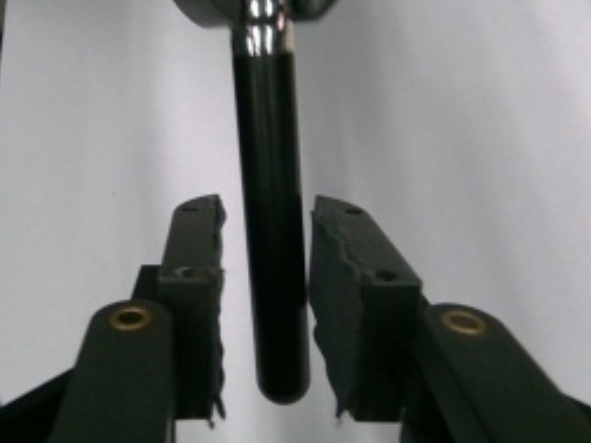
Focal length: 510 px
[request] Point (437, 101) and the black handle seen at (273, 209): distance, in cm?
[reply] 14.5
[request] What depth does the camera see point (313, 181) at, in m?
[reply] 0.189
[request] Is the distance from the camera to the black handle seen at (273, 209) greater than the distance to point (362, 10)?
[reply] No
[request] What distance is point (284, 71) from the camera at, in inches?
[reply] 3.4
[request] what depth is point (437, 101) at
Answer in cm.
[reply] 21.1
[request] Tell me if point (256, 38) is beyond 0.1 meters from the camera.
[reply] No
